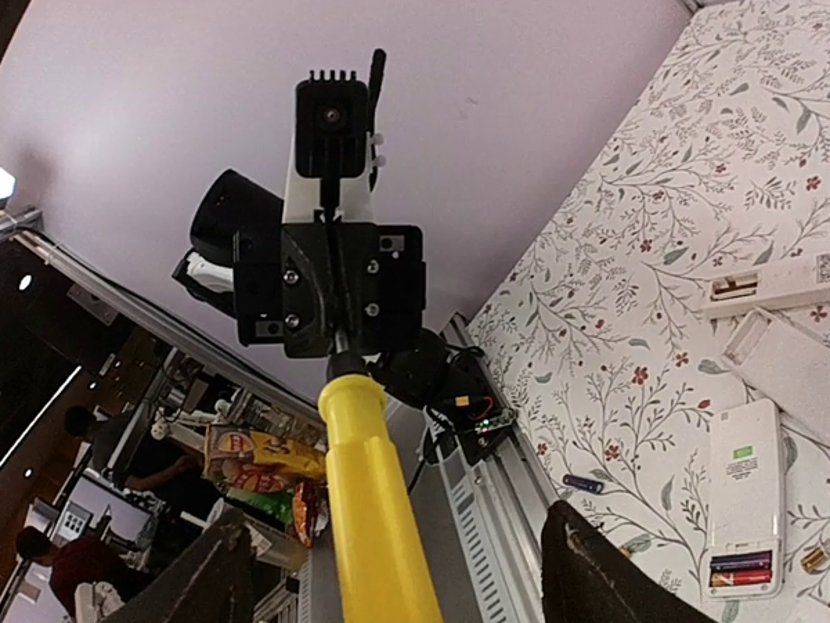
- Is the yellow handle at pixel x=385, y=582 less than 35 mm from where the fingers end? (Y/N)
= Y.
